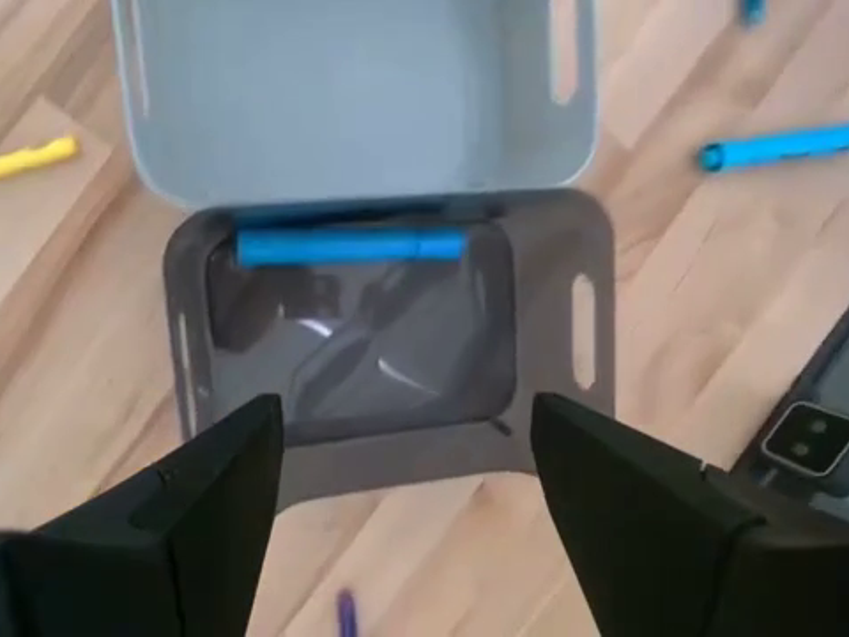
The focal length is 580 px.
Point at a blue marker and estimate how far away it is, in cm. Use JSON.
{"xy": [818, 142], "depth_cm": 35.4}
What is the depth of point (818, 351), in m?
0.395
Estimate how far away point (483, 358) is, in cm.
34.1
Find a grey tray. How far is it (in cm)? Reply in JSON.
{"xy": [306, 99], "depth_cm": 29.9}
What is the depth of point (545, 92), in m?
0.279
